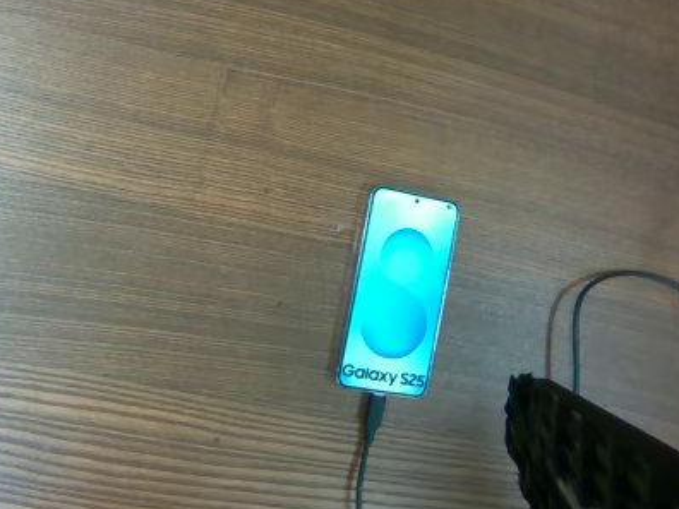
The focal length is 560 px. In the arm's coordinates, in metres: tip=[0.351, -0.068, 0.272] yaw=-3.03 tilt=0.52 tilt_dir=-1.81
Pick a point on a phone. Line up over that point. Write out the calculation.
Phone: at (408, 232)
Going straight down, the gripper lands at: (175, 269)
Error right in the picture ≈ 0.166 m
Error up in the picture ≈ 0.027 m
Picture right, in the arm's axes = (cos(yaw), sin(yaw)) = (cos(-3.03), sin(-3.03)) = (-0.994, -0.111)
Picture up, in the arm's axes = (-sin(yaw), cos(yaw)) = (0.111, -0.994)
Move = error right * picture right + error up * picture up = 0.166 * (-0.994, -0.111) + 0.027 * (0.111, -0.994) = (-0.162, -0.045) m
Goal = tip + move = (0.351, -0.068) + (-0.162, -0.045) = (0.189, -0.113) m
Distance to move = sqrt((-0.162)^2 + (-0.045)^2) = 0.168 m
Lined up before moving (within 0.02 m)? 0.168 >= 0.02, so no
